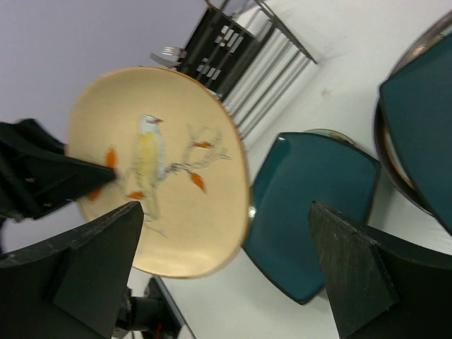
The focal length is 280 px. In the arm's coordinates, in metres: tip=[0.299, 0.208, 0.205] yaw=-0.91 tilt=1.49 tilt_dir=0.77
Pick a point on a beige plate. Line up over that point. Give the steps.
Beige plate: pixel (148, 123)
Where the gripper would land: (402, 265)
Offset right in the picture ≈ -0.081 m
Offset up in the picture ≈ 0.106 m
Picture right, in the arm's axes = (cos(yaw), sin(yaw)) = (cos(-0.91), sin(-0.91)) = (0.614, -0.790)
Picture up, in the arm's axes = (-sin(yaw), cos(yaw)) = (0.790, 0.614)
Move = offset right × picture right + offset up × picture up = -0.081 × (0.614, -0.790) + 0.106 × (0.790, 0.614) = (0.034, 0.129) m
Target = tip + move = (0.299, 0.208) + (0.034, 0.129) = (0.333, 0.337) m
Distance to move = √(0.034² + 0.129²) = 0.133 m
Lined up to begin with (within 0.02 m)? 0.133 ≥ 0.02, so no
